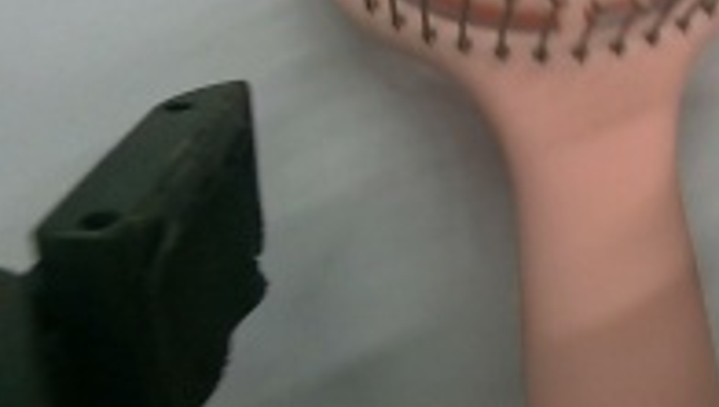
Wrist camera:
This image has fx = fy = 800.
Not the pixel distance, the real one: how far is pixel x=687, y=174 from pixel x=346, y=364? It's about 5.8 centimeters.
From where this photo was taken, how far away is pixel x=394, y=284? Roughly 11.4 centimeters.
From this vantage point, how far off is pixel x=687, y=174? Approximately 11.5 centimeters.
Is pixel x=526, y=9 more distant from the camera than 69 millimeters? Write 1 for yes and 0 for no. 1
